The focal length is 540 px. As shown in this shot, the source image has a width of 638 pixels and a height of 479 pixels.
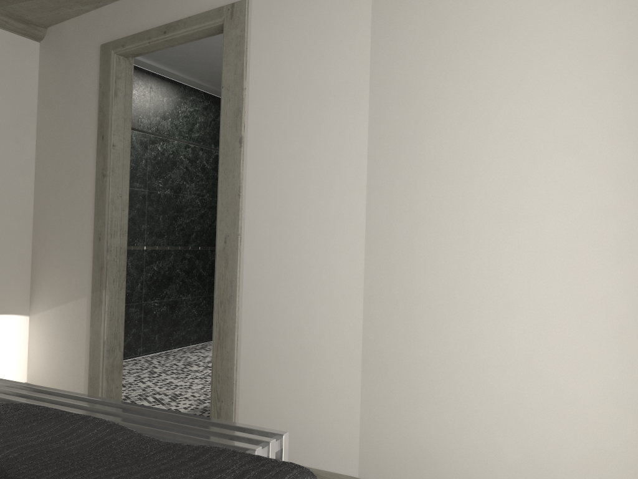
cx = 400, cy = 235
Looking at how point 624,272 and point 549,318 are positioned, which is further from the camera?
point 549,318

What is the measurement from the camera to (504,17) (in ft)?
7.74

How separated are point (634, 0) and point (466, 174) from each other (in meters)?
0.94

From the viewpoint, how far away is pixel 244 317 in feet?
9.83

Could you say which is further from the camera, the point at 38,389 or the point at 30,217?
the point at 30,217

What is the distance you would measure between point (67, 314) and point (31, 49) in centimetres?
210

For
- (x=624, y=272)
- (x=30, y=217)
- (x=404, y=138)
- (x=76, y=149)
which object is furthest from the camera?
(x=30, y=217)

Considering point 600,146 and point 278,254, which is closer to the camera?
point 600,146

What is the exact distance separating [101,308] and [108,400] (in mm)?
1961

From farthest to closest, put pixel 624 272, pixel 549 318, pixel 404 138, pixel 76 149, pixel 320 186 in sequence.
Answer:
1. pixel 76 149
2. pixel 320 186
3. pixel 404 138
4. pixel 549 318
5. pixel 624 272

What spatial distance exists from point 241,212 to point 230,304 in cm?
51

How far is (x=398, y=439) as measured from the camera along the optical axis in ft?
8.49

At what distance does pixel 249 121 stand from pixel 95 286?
5.88 ft

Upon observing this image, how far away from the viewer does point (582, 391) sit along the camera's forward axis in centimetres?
214

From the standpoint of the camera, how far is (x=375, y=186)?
270 cm

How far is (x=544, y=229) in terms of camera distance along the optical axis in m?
2.24

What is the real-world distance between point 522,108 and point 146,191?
14.0 feet

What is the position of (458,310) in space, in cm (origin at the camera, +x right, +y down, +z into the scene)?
(26, 33, 244)

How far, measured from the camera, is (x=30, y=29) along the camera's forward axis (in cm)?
418

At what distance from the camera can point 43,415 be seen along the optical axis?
113cm

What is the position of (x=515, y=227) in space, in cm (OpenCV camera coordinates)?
(49, -3, 231)

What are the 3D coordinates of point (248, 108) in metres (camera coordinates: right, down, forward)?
(-0.85, -0.71, 3.02)

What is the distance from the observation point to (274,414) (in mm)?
2907
